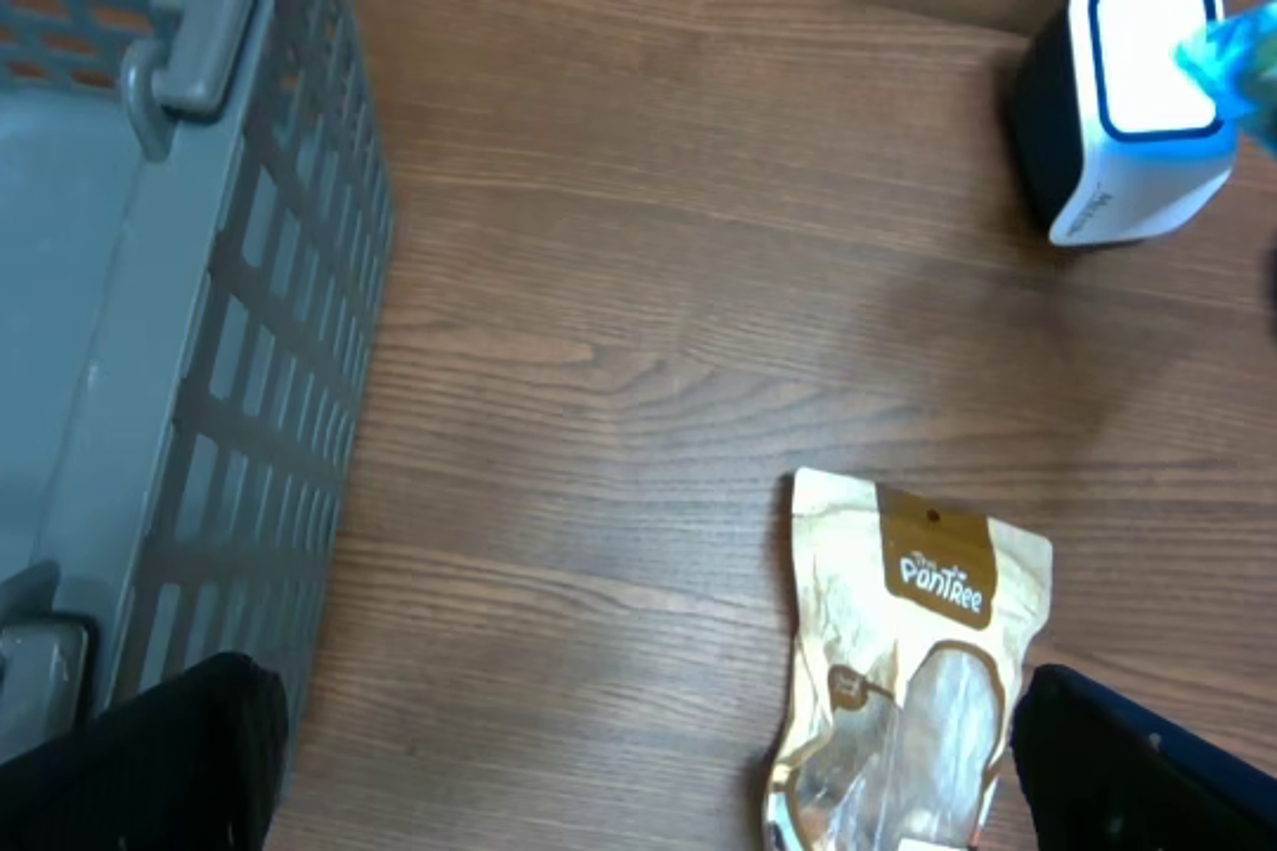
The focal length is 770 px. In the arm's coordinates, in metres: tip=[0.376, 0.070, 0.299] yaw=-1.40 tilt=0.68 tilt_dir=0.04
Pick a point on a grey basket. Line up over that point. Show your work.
Grey basket: at (119, 355)
Where the gripper would land: (578, 621)
Error right in the image ≈ -0.097 m
Error up in the image ≈ 0.058 m
Image right, in the arm's axes = (cos(yaw), sin(yaw)) = (cos(-1.40), sin(-1.40)) = (0.170, -0.985)
Image up, in the arm's axes = (-sin(yaw), cos(yaw)) = (0.985, 0.170)
Move = error right × image right + error up × image up = -0.097 × (0.170, -0.985) + 0.058 × (0.985, 0.170) = (0.041, 0.105) m
Target = tip + move = (0.376, 0.070) + (0.041, 0.105) = (0.417, 0.175) m
Length of the move = √(0.041² + 0.105²) = 0.113 m
Lined up already (within 0.02 m)? 0.113 ≥ 0.02, so no
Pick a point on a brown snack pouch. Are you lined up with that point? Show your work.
Brown snack pouch: at (911, 663)
Where the gripper would land: (578, 621)
Error right in the image ≈ 0.155 m
Error up in the image ≈ -0.018 m
Image right, in the arm's axes = (cos(yaw), sin(yaw)) = (cos(-1.40), sin(-1.40)) = (0.170, -0.985)
Image up, in the arm's axes = (-sin(yaw), cos(yaw)) = (0.985, 0.170)
Move = error right × image right + error up × image up = 0.155 × (0.170, -0.985) + (-0.018) × (0.985, 0.170) = (0.009, -0.156) m
Target = tip + move = (0.376, 0.070) + (0.009, -0.156) = (0.385, -0.086) m
Length of the move = √(0.009² + (-0.156)²) = 0.156 m
Lined up (within 0.02 m)? 0.156 ≥ 0.02, so no
